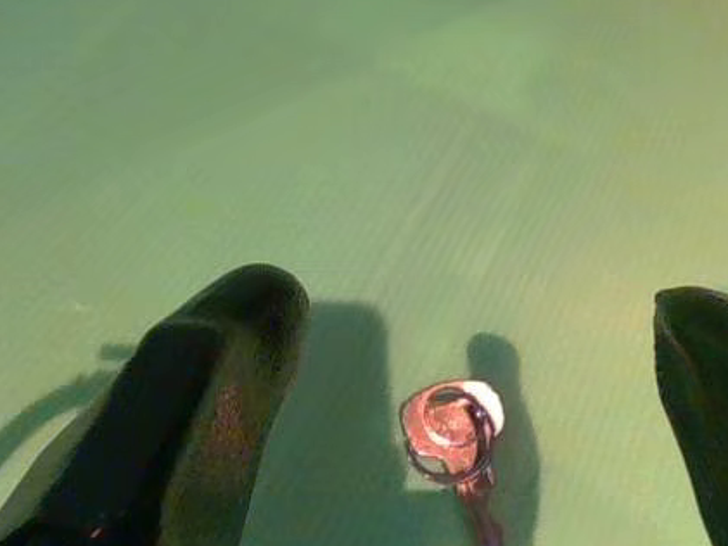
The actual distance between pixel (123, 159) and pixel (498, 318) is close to 10.7 cm.
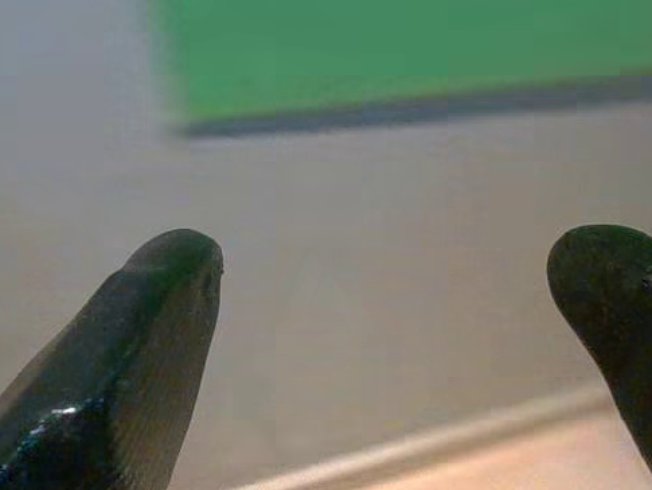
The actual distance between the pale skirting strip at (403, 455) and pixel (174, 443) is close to 79.8 cm.
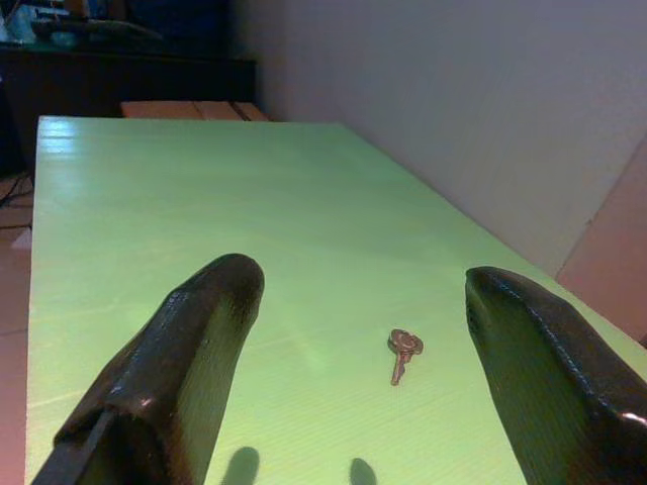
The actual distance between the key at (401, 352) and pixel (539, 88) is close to 30.4 cm.
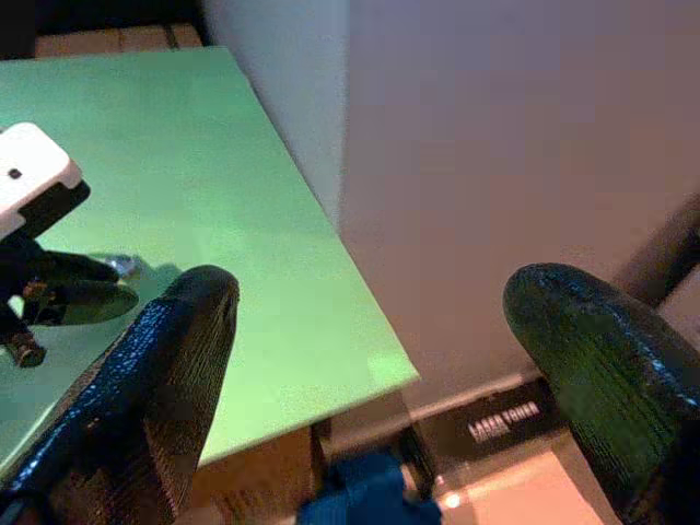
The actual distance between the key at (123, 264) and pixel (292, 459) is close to 32.2 cm.
